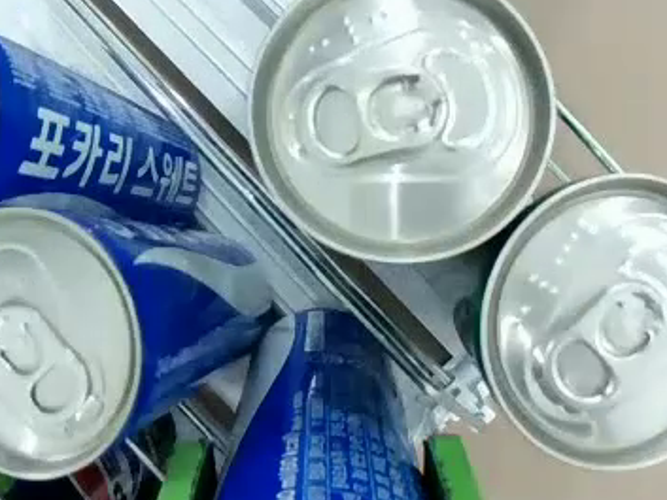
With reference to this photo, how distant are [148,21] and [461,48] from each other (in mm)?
182

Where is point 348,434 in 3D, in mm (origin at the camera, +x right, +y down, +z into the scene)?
(3, 37, 133)

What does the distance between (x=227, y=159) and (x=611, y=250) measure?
0.564 ft

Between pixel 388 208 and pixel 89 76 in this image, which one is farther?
pixel 89 76

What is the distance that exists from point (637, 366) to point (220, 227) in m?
0.174

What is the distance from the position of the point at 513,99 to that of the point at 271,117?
1.63 inches

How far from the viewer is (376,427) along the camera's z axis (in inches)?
5.57

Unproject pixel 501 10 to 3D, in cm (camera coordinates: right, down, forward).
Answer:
(2.9, -4.1, 11.0)

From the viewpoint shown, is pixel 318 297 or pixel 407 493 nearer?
pixel 407 493

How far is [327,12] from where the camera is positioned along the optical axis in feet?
0.369

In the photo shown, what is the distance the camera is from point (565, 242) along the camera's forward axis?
0.111 m

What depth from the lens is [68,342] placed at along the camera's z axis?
4.14 inches

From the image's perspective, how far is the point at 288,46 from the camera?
113 millimetres

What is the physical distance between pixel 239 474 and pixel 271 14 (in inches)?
7.18

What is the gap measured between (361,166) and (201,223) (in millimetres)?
150

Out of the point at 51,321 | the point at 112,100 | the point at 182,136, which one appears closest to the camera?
the point at 51,321

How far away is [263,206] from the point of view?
0.830 feet

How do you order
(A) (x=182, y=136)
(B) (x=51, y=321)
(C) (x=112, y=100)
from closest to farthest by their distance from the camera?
1. (B) (x=51, y=321)
2. (C) (x=112, y=100)
3. (A) (x=182, y=136)

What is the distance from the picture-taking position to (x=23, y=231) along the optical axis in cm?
10.5

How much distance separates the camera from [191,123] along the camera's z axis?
0.255m

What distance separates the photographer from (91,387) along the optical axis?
0.347ft

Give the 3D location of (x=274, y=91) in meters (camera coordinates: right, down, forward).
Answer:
(-0.010, -0.027, 0.114)

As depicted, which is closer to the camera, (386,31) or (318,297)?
(386,31)
